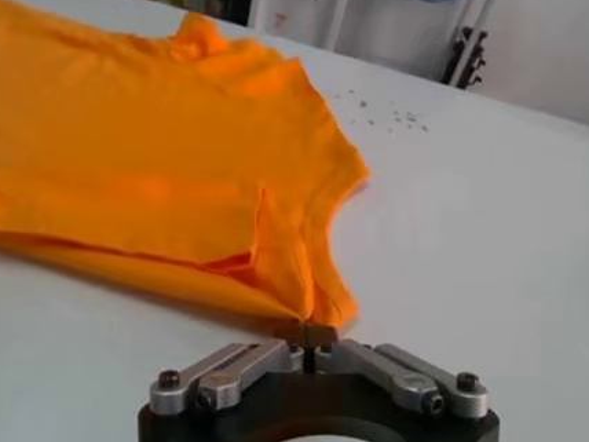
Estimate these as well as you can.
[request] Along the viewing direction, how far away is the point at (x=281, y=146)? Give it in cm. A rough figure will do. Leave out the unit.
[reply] 37
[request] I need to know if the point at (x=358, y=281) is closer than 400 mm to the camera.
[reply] yep
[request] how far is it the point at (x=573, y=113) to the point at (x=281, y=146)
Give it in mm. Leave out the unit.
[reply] 1986
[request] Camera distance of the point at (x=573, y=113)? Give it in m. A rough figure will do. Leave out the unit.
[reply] 1.92
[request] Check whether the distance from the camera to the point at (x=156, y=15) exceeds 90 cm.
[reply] nope
